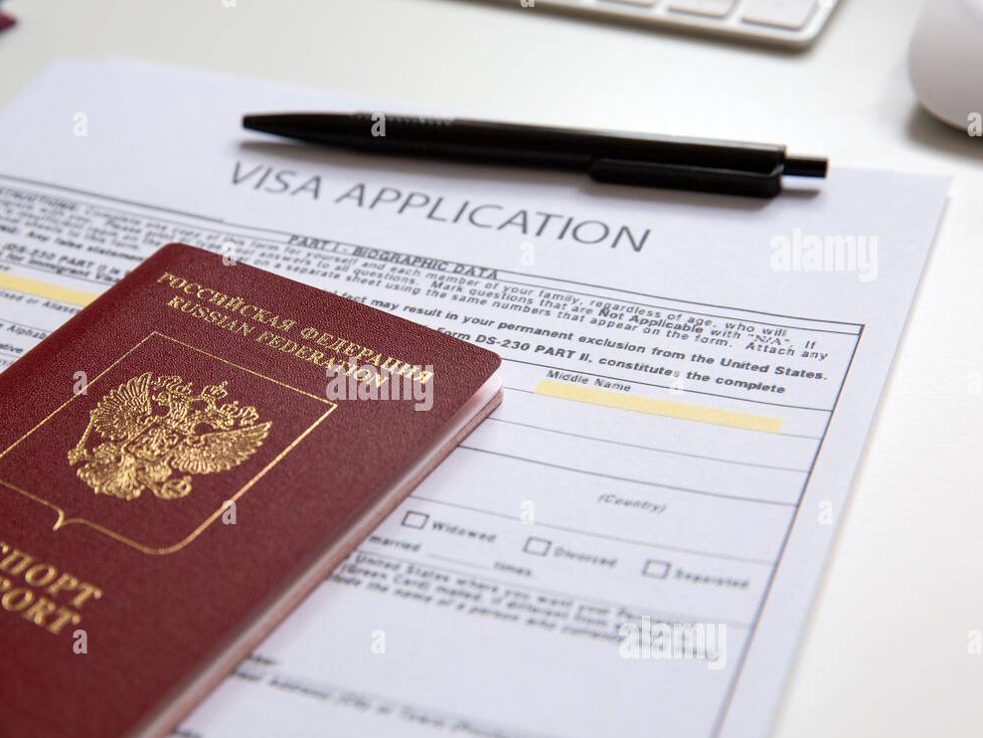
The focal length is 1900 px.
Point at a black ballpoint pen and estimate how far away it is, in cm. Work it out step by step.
Location: (559, 149)
Edges: (243, 123), (827, 170)
Span in pixels = sqrt((827 - 243)^2 + (170 - 123)^2) = 586 px
True span: about 13.6 cm
Depth = focal length * true span / span in pixels = 1900 * 13.6 / 586 = 44.1 cm
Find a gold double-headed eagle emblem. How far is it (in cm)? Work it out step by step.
Location: (163, 437)
Edges: (68, 455), (268, 421)
Span in pixels = sqrt((268 - 68)^2 + (455 - 421)^2) = 203 px
True span: about 4.0 cm
Depth = focal length * true span / span in pixels = 1900 * 4.0 / 203 = 37.4 cm
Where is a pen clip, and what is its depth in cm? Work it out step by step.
Location: (688, 178)
Edges: (589, 167), (780, 186)
Span in pixels = sqrt((780 - 589)^2 + (186 - 167)^2) = 192 px
True span: about 4.4 cm
Depth = focal length * true span / span in pixels = 1900 * 4.4 / 192 = 43.5 cm
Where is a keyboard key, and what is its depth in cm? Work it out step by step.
Location: (780, 8)
Edges: (742, 10), (818, 5)
Span in pixels = sqrt((818 - 742)^2 + (10 - 5)^2) = 76 px
True span: about 1.9 cm
Depth = focal length * true span / span in pixels = 1900 * 1.9 / 76 = 47.5 cm
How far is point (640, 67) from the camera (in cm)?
48.2
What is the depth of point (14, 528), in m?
0.36
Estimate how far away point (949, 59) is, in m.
0.44
